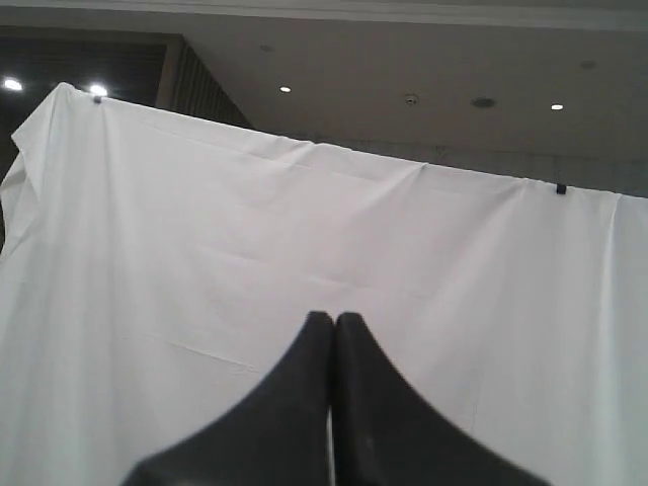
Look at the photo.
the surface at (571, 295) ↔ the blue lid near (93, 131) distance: Not in frame.
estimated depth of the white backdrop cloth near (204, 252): 48.7 inches.
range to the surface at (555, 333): 44.3 inches.
